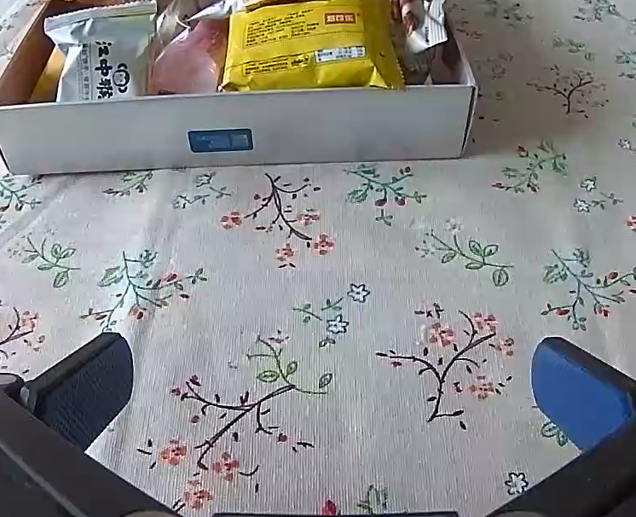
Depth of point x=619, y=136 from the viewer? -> about 33.9 cm
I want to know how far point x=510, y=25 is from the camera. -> about 42.0 cm
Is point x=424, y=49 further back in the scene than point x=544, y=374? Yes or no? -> yes
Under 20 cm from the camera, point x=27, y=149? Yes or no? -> no
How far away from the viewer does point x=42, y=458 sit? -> about 7.1 cm
